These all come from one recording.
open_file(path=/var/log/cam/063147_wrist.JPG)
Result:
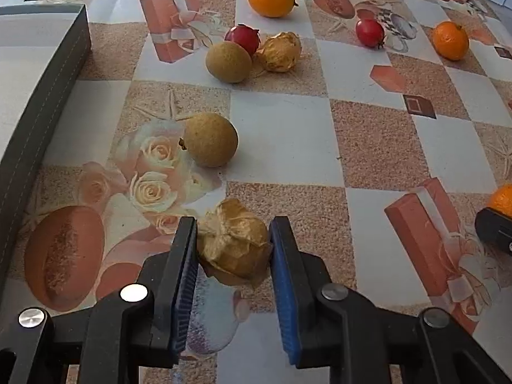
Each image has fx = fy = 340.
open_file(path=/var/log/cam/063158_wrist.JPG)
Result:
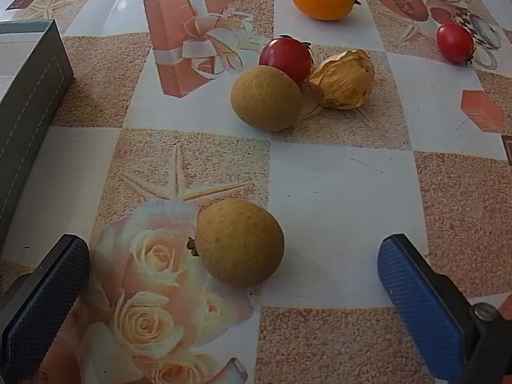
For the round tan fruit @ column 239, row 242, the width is 2.5 cm.
